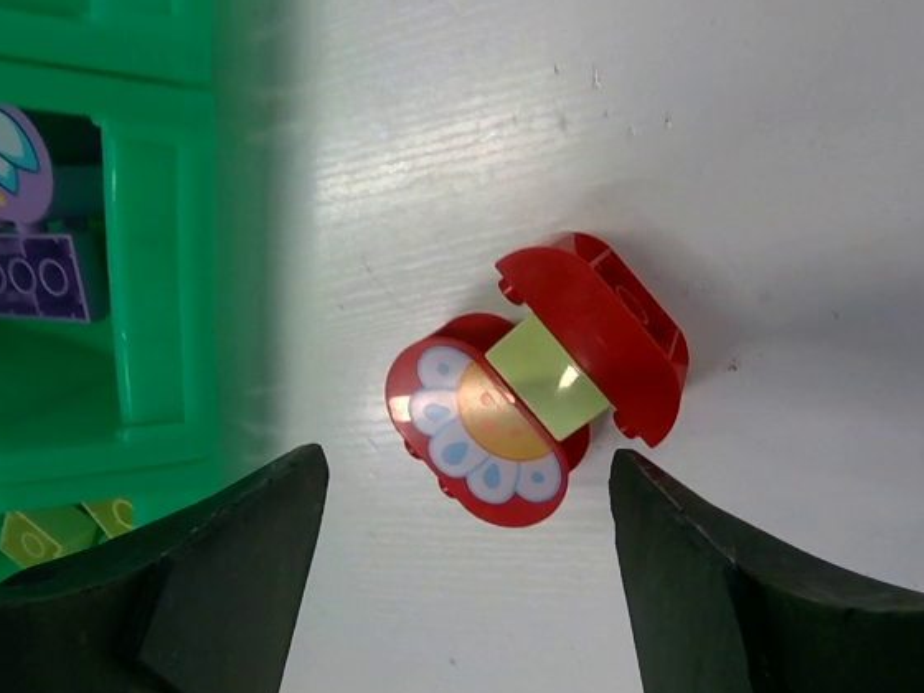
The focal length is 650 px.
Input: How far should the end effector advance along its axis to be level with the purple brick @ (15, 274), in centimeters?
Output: 10.1 cm.
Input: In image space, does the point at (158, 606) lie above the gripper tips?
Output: No.
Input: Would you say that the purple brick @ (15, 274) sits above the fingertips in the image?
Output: Yes.
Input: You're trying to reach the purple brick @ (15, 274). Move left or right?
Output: Left.
